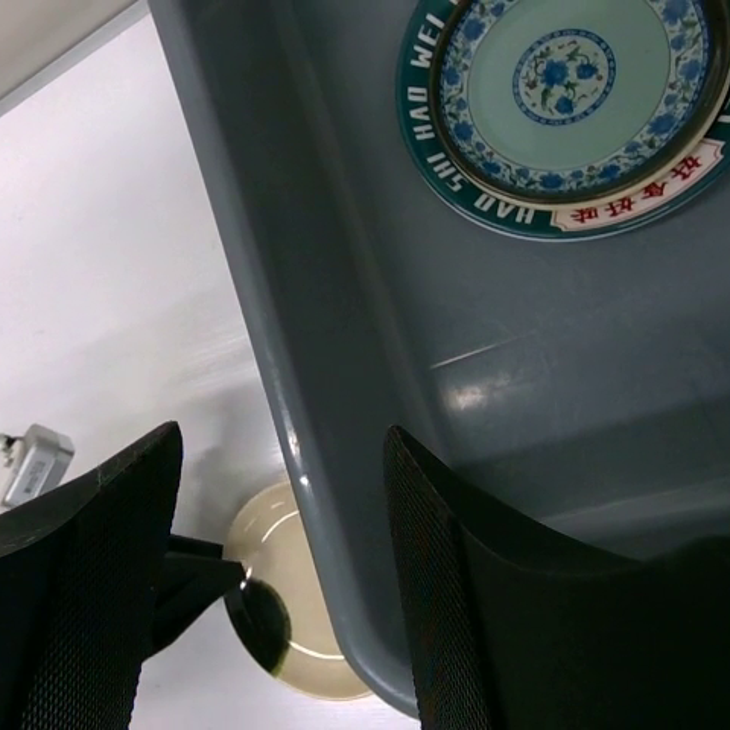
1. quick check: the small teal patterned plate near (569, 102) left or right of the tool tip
Right
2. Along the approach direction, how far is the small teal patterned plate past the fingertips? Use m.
0.251 metres
